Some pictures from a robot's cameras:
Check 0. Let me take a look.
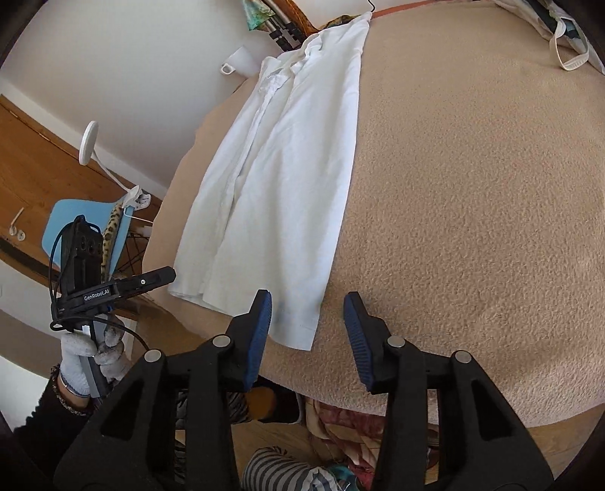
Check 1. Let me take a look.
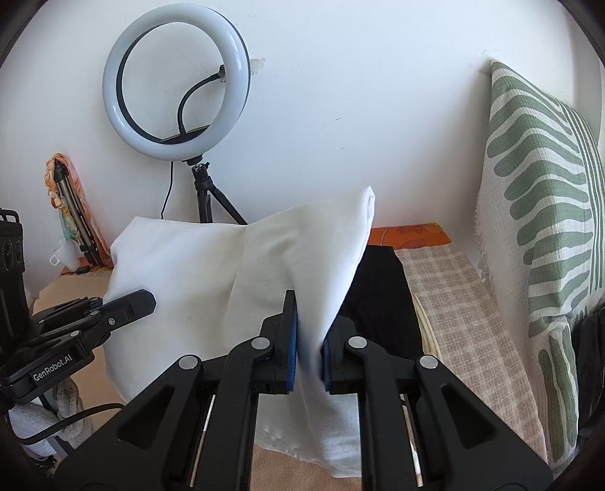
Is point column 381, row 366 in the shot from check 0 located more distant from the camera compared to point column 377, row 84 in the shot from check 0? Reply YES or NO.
NO.
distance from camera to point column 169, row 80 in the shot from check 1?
28.5 centimetres.
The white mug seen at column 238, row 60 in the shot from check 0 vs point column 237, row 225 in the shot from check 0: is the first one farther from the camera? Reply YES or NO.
YES.
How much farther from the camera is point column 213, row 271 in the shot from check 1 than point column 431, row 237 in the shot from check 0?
6.7 centimetres.
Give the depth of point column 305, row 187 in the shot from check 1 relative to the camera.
43.7 centimetres.
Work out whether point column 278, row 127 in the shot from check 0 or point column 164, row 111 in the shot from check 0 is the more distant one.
Point column 164, row 111 in the shot from check 0.
